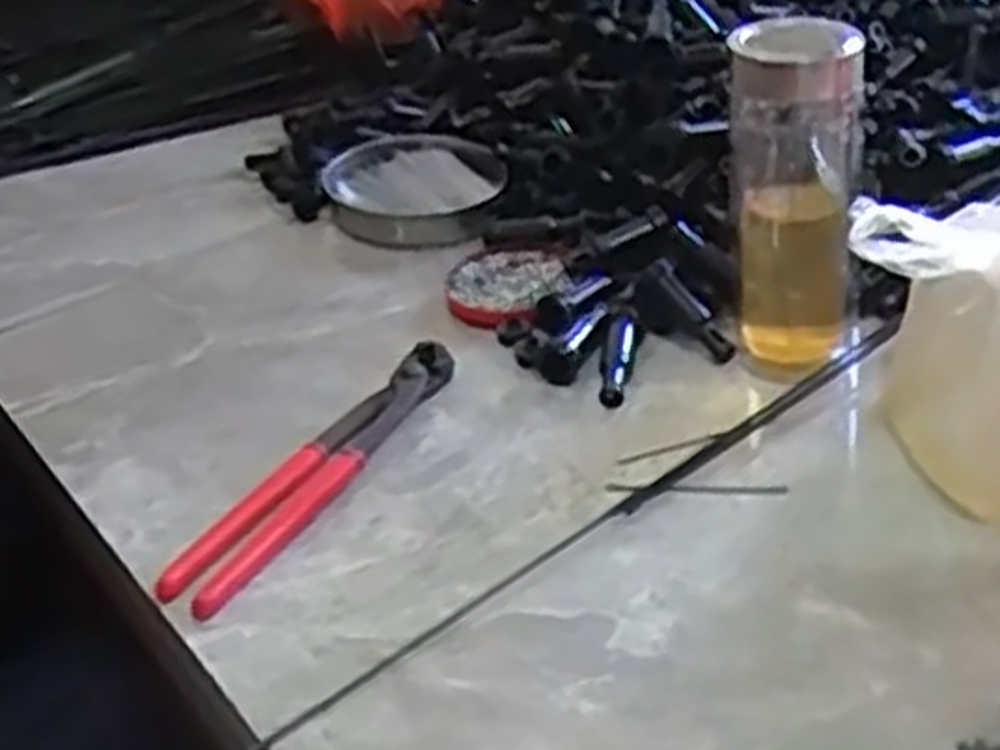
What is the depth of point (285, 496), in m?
0.63
